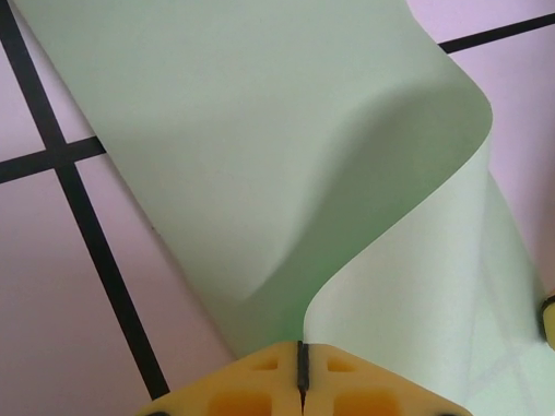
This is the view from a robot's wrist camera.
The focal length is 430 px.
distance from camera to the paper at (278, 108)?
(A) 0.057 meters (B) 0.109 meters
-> B
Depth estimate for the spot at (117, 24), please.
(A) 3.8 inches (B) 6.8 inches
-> A
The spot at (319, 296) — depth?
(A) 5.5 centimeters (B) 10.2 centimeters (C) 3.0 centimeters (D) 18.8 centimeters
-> B
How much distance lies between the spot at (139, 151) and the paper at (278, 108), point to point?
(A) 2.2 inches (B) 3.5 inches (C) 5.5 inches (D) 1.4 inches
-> D
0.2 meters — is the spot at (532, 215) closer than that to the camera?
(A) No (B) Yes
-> B
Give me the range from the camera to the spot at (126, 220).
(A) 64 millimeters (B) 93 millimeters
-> B
